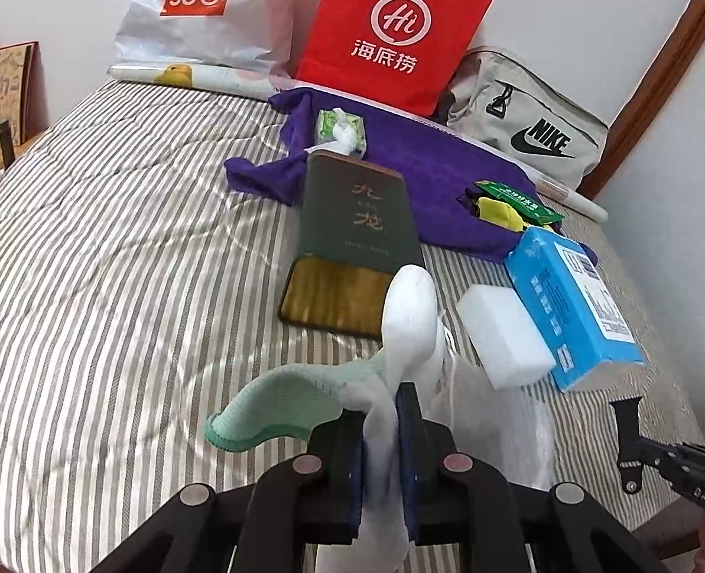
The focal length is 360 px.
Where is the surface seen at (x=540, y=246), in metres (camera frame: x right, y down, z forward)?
(0.176, -0.039, 0.307)

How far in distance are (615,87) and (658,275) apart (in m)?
0.44

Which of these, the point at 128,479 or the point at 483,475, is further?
the point at 128,479

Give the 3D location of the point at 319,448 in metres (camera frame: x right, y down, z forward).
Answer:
(-0.009, 0.042, 0.088)

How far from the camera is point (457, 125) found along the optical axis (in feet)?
1.80

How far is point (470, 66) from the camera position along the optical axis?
0.50 m

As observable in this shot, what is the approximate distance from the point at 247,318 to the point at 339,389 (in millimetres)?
118

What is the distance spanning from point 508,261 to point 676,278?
0.52m

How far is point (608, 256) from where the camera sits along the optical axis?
1.770ft

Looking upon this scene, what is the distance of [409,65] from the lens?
464 millimetres

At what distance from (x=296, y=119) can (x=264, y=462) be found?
0.32m

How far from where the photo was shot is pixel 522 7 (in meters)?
0.47

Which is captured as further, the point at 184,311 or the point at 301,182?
the point at 301,182

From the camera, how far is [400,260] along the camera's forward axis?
20.3 cm

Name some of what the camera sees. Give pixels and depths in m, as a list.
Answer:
- blue plastic-wrapped tissue pack (574, 304): 0.261 m
- mint-green cuff (385, 363): 0.130 m
- grey-and-white striped quilted bed (89, 275): 0.193 m
- white foam block (503, 337): 0.239 m

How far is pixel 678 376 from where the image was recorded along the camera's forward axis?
1.270 feet

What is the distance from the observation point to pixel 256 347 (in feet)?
0.68

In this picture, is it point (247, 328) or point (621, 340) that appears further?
point (621, 340)
